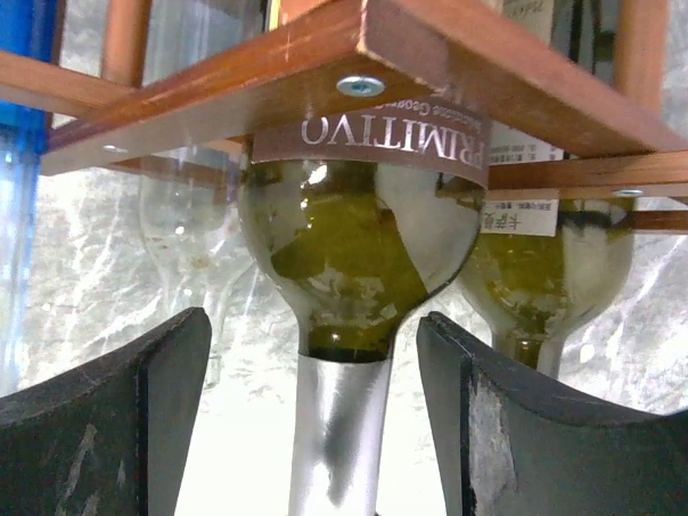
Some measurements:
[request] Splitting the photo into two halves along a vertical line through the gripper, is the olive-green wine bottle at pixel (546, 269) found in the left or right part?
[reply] Right.
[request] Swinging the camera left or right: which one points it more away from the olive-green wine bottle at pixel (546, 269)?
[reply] Left.
